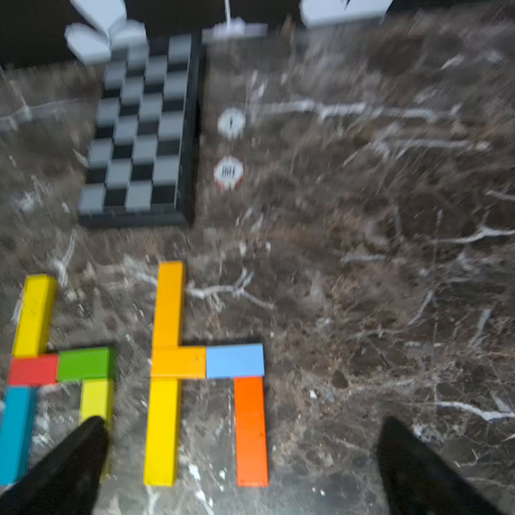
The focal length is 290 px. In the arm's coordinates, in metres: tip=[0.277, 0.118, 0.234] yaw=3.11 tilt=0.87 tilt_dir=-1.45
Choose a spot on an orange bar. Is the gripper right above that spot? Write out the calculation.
Orange bar: pixel (250, 428)
Spot straight below the gripper: (277, 402)
Error right in the picture ≈ -0.026 m
Error up in the picture ≈ -0.021 m
Picture right, in the arm's axes = (cos(yaw), sin(yaw)) = (cos(3.11), sin(3.11)) = (-1.000, 0.032)
Picture up, in the arm's axes = (-sin(yaw), cos(yaw)) = (-0.032, -1.000)
Move = error right × picture right + error up × picture up = -0.026 × (-1.000, 0.032) + (-0.021) × (-0.032, -1.000) = (0.027, 0.020) m
Target = tip + move = (0.277, 0.118) + (0.027, 0.020) = (0.304, 0.138) m
Distance to move = √(0.027² + 0.020²) = 0.034 m
Lined up (within 0.02 m)? 0.034 ≥ 0.02, so no
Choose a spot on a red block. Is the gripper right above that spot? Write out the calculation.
Red block: pixel (30, 371)
Spot straight below the gripper: (277, 402)
Error right in the picture ≈ -0.272 m
Error up in the picture ≈ 0.026 m
Picture right, in the arm's axes = (cos(yaw), sin(yaw)) = (cos(3.11), sin(3.11)) = (-1.000, 0.032)
Picture up, in the arm's axes = (-sin(yaw), cos(yaw)) = (-0.032, -1.000)
Move = error right × picture right + error up × picture up = -0.272 × (-1.000, 0.032) + 0.026 × (-0.032, -1.000) = (0.271, -0.035) m
Target = tip + move = (0.277, 0.118) + (0.271, -0.035) = (0.548, 0.083) m
Distance to move = √(0.271² + (-0.035)²) = 0.273 m
Lined up (within 0.02 m)? 0.273 ≥ 0.02, so no
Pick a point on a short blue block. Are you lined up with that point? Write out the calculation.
Short blue block: pixel (231, 360)
Spot straight below the gripper: (277, 402)
Error right in the picture ≈ -0.045 m
Error up in the picture ≈ 0.037 m
Picture right, in the arm's axes = (cos(yaw), sin(yaw)) = (cos(3.11), sin(3.11)) = (-1.000, 0.032)
Picture up, in the arm's axes = (-sin(yaw), cos(yaw)) = (-0.032, -1.000)
Move = error right × picture right + error up × picture up = -0.045 × (-1.000, 0.032) + 0.037 × (-0.032, -1.000) = (0.044, -0.038) m
Target = tip + move = (0.277, 0.118) + (0.044, -0.038) = (0.321, 0.080) m
Distance to move = √(0.044² + (-0.038)²) = 0.058 m
Lined up (within 0.02 m)? 0.058 ≥ 0.02, so no
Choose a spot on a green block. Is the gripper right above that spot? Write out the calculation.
Green block: pixel (85, 363)
Spot straight below the gripper: (277, 402)
Error right in the picture ≈ -0.206 m
Error up in the picture ≈ 0.034 m
Picture right, in the arm's axes = (cos(yaw), sin(yaw)) = (cos(3.11), sin(3.11)) = (-1.000, 0.032)
Picture up, in the arm's axes = (-sin(yaw), cos(yaw)) = (-0.032, -1.000)
Move = error right × picture right + error up × picture up = -0.206 × (-1.000, 0.032) + 0.034 × (-0.032, -1.000) = (0.205, -0.041) m
Target = tip + move = (0.277, 0.118) + (0.205, -0.041) = (0.482, 0.077) m
Distance to move = √(0.205² + (-0.041)²) = 0.209 m
Lined up (within 0.02 m)? 0.209 ≥ 0.02, so no
